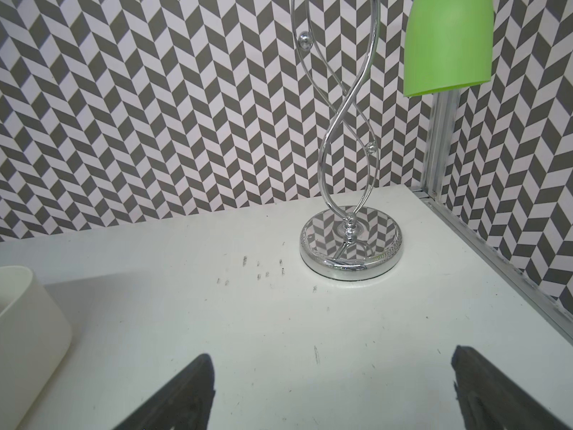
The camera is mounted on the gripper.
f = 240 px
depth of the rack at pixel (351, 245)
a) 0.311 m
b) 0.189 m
a
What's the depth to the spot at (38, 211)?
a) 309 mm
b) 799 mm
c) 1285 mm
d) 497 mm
d
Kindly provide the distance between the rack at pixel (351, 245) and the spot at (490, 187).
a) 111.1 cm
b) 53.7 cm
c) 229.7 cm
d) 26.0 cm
d
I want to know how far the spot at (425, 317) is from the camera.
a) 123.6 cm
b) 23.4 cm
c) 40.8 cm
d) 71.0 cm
b
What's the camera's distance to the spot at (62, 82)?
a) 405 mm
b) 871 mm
a
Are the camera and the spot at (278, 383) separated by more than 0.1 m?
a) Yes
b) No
a
